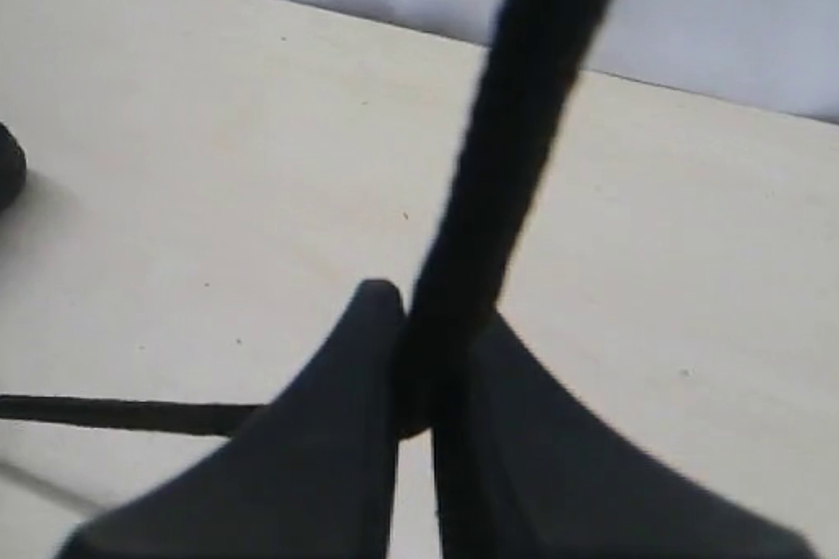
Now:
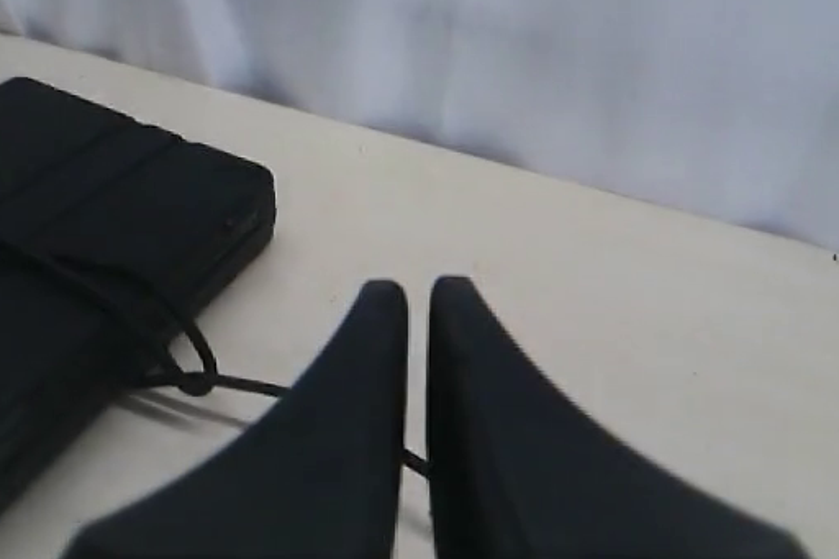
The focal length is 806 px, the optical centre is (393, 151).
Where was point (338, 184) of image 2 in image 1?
[257, 95]
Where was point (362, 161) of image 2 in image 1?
[295, 54]
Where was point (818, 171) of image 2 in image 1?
out of view
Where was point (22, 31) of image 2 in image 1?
out of view
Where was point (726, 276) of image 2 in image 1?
[775, 204]
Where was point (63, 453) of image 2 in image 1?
out of view
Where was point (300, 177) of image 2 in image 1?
[210, 89]
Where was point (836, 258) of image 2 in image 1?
out of view
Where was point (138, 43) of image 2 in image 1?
out of view
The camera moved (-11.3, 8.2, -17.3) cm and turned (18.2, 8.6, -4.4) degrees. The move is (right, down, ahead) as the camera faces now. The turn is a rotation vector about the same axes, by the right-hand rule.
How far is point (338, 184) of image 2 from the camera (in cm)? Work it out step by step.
In image 1: (257, 95)
Lens distortion: small
With the camera's turn undone = (257, 95) rotated by (-18.2, -8.6, 4.4) degrees = (117, 342)
Parallax in x = 117 - 338 = -221 px
Pixels from centre = 117 - 393 = -276 px
Depth = (focal length × move right - pixels from centre × move ahead) / parallax = (806 × (-11.3) - (-276) × (-17.3)) / (-221) = (-9107.8 - 4774.8) / (-221) = -13882.6 / (-221) = 62.8 cm
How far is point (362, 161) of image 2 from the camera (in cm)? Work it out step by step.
In image 1: (295, 54)
Lens distortion: small
With the camera's turn undone = (295, 54) rotated by (-18.2, -8.6, 4.4) degrees = (164, 301)
Parallax in x = 164 - 362 = -198 px
Pixels from centre = 164 - 393 = -229 px
Depth = (focal length × move right - pixels from centre × move ahead) / parallax = (806 × (-11.3) - (-229) × (-17.3)) / (-198) = (-9107.8 - 3961.7) / (-198) = -13069.5 / (-198) = 66.0 cm
